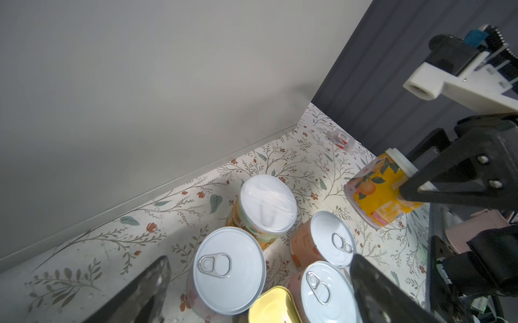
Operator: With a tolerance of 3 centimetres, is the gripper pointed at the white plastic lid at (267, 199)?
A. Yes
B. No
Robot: B
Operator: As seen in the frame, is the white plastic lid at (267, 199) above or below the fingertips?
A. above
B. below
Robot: A
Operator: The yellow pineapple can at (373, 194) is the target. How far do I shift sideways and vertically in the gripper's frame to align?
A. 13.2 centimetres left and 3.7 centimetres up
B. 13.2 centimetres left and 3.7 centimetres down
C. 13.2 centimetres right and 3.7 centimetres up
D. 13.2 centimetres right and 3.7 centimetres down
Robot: D
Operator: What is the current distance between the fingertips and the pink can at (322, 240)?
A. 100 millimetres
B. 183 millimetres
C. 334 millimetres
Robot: B
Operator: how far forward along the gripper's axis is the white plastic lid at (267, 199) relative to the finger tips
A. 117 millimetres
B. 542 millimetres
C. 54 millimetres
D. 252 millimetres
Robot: A
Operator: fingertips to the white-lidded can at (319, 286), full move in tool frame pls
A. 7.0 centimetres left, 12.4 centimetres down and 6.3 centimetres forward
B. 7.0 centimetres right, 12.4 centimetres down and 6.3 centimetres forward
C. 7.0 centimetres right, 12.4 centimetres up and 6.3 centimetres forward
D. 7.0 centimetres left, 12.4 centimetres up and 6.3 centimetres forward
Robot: B
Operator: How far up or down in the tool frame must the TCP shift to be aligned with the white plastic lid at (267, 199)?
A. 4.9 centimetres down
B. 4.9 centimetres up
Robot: A
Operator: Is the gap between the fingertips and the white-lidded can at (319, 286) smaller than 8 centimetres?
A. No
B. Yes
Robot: A
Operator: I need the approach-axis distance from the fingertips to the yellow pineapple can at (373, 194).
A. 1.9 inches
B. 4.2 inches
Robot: B
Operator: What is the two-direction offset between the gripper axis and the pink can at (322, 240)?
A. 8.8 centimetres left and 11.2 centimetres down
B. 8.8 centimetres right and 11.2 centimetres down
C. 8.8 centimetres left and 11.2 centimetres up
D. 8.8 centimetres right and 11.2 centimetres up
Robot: B
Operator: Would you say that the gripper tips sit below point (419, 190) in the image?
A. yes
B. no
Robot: A
